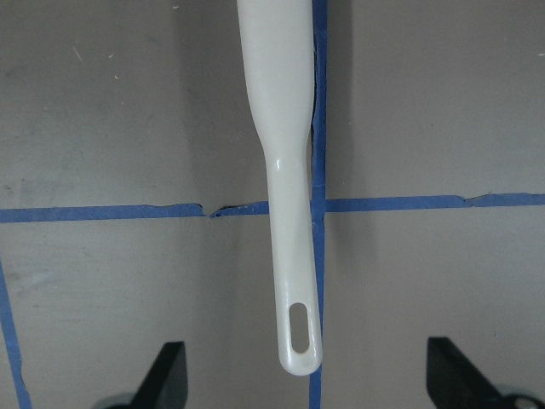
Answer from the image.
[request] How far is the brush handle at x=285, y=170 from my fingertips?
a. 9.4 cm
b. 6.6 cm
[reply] a
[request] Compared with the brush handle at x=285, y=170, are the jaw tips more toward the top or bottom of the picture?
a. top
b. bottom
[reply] b
